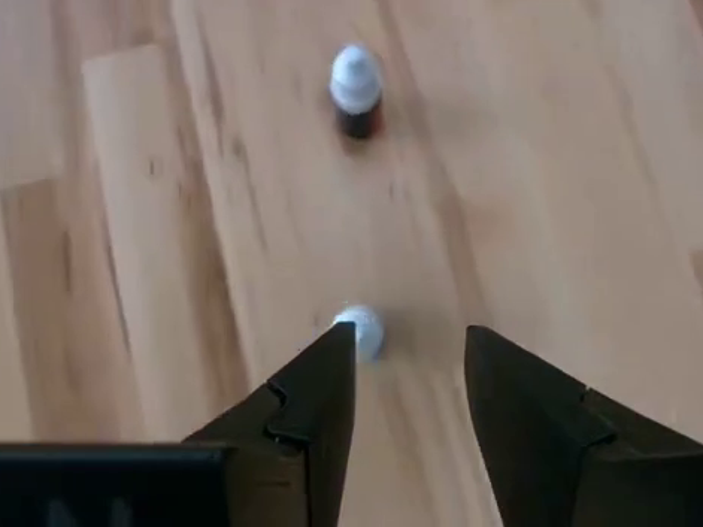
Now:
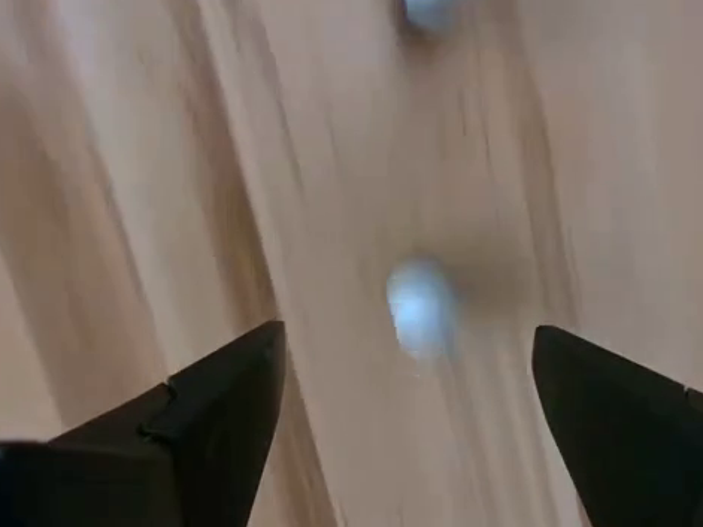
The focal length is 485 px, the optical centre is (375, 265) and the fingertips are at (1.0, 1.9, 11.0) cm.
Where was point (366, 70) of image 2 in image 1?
[320, 172]
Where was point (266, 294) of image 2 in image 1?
[233, 343]
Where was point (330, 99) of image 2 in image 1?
[291, 188]
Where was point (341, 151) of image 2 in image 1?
[298, 227]
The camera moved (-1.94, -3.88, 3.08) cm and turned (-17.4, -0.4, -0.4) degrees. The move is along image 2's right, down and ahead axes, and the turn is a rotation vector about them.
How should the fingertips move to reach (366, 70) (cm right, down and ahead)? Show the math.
Match in image 1: (320, 172)
Lens distortion: small
Without the rotation = (320, 172) rotated by (17.4, 0.4, 0.4) degrees = (319, 4)
Parallax in y = 4 - 70 = -66 px
Pixels from centre = 4 - 265 = -261 px
Depth = (focal length · move down - pixels from centre · move ahead) / parallax = (485 · (-3.88) - (-261) · 3.08) / (-66) = (-1881.8 - (-803.88)) / (-66) = -1077.92 / (-66) = 16.3 cm
Right of the camera = (x - centre x) · depth / focal length = (366 - 375) · 16.3 / 485 = -0.3 cm
Down from the camera = (y - centre y) · depth / focal length = (70 - 265) · 16.3 / 485 = -6.6 cm
From the fingertips = (right, down, depth) - fingertips = (-0.3, -6.6, 16.3) - (1.0, 1.9, 11.0) = (-1.3, -8.5, 5.3) cm
If I closed now, would that point be between the fingertips? no
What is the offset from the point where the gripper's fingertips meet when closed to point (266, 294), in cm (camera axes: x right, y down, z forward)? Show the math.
Match in image 1: (233, 343)
Lens distortion: small
Without the rotation = (233, 343) rotated by (17.4, 0.4, 0.4) degrees = (237, 194)
Parallax in y = 194 - 294 = -100 px
Pixels from centre = 194 - 265 = -71 px
Depth = (focal length · move down - pixels from centre · move ahead) / parallax = (485 · (-3.88) - (-71) · 3.08) / (-100) = (-1881.8 - (-218.68)) / (-100) = -1663.12 / (-100) = 16.6 cm
Right of the camera = (x - centre x) · depth / focal length = (266 - 375) · 16.6 / 485 = -3.7 cm
Down from the camera = (y - centre y) · depth / focal length = (294 - 265) · 16.6 / 485 = 1.0 cm
From the fingertips = (right, down, depth) - fingertips = (-3.7, 1.0, 16.6) - (1.0, 1.9, 11.0) = (-4.7, -0.9, 5.6) cm
If I closed now, would that point be between the fingertips? no
